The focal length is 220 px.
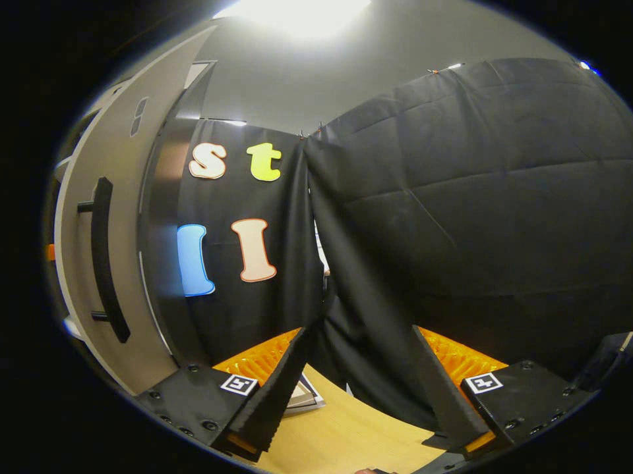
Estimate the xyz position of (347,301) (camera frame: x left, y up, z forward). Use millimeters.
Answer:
(-129, -326, 887)

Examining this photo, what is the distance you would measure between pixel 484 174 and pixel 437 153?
0.577 feet

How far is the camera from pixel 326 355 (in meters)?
0.96

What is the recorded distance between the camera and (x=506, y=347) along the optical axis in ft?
1.06

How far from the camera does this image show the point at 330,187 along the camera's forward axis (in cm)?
96.4

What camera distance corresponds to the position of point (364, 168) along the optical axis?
2.598 ft

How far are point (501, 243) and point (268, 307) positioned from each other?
928 mm

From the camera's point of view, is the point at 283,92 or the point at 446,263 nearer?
the point at 446,263

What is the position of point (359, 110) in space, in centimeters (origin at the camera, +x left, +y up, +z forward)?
(-17.3, 72.0, 85.0)

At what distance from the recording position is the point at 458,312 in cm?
47.7

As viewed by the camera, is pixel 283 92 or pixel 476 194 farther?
pixel 283 92

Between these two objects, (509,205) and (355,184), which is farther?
(355,184)

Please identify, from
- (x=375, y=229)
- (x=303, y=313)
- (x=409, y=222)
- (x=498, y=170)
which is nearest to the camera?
(x=498, y=170)

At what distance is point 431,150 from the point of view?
21.54 inches

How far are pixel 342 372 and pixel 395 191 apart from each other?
1.06 meters

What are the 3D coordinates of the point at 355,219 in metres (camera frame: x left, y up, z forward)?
(-0.155, 0.080, 0.820)

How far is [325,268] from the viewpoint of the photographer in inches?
42.91

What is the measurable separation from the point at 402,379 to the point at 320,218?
0.94m

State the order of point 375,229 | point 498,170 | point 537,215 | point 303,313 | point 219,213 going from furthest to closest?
point 303,313 > point 219,213 > point 375,229 > point 498,170 > point 537,215

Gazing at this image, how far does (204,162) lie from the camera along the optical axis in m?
0.82

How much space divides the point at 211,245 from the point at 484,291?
3.178ft

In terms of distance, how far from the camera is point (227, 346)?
707mm

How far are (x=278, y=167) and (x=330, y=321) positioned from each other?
97.8 cm
